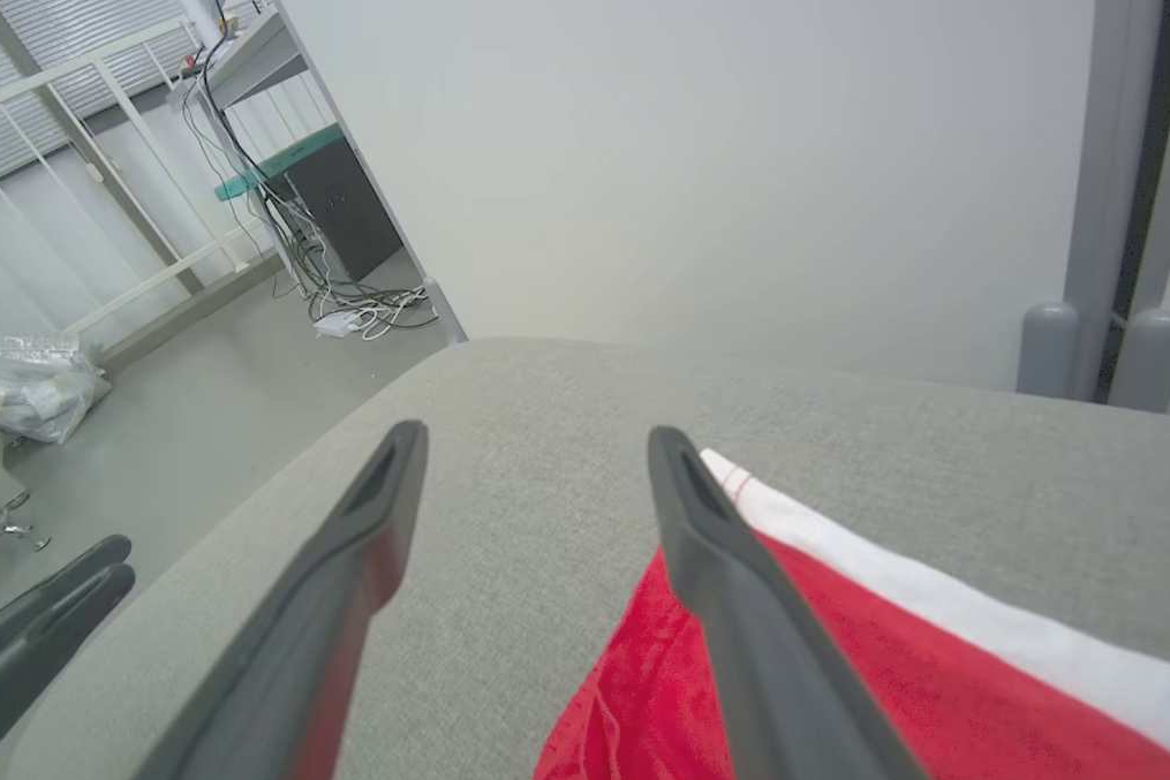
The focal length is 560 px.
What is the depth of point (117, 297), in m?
2.330
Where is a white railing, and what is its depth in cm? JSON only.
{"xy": [34, 83], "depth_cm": 192.7}
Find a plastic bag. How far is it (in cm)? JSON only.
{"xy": [17, 386], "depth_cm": 196.8}
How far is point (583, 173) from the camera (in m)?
0.733
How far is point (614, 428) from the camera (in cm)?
37.4
